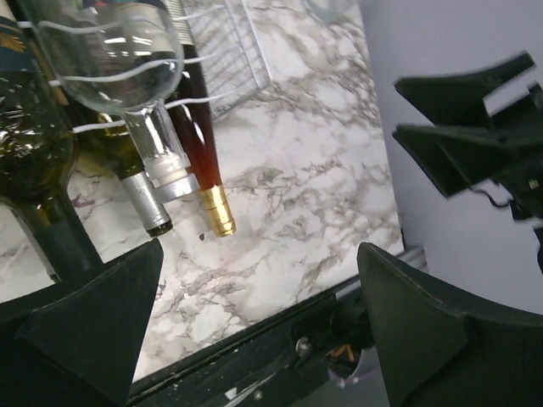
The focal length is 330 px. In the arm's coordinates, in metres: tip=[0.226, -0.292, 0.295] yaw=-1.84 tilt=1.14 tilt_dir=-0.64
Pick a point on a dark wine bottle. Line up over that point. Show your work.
Dark wine bottle: at (36, 139)
Where the gripper would land: (111, 251)
Error right in the image ~ -0.081 m
Error up in the image ~ 0.066 m
Image right, in the arm's axes = (cos(yaw), sin(yaw)) = (cos(-1.84), sin(-1.84)) = (-0.266, -0.964)
Image up, in the arm's axes = (-sin(yaw), cos(yaw)) = (0.964, -0.266)
Move = error right * image right + error up * image up = -0.081 * (-0.266, -0.964) + 0.066 * (0.964, -0.266) = (0.085, 0.061) m
New position = tip + move = (0.226, -0.292) + (0.085, 0.061) = (0.311, -0.231) m
Distance to move = sqrt(0.085**2 + 0.061**2) = 0.105 m
Lined up before the move (within 0.02 m)? 0.105 >= 0.02, so no
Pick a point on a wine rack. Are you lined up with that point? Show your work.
Wine rack: at (232, 61)
Where the gripper would land: (111, 251)
Error right in the image ~ 0.147 m
Error up in the image ~ 0.277 m
Image right, in the arm's axes = (cos(yaw), sin(yaw)) = (cos(-1.84), sin(-1.84)) = (-0.266, -0.964)
Image up, in the arm's axes = (-sin(yaw), cos(yaw)) = (0.964, -0.266)
Move = error right * image right + error up * image up = 0.147 * (-0.266, -0.964) + 0.277 * (0.964, -0.266) = (0.228, -0.215) m
New position = tip + move = (0.226, -0.292) + (0.228, -0.215) = (0.454, -0.507) m
Distance to move = sqrt(0.228**2 + (-0.215)**2) = 0.313 m
Lined up (within 0.02 m)? 0.313 >= 0.02, so no
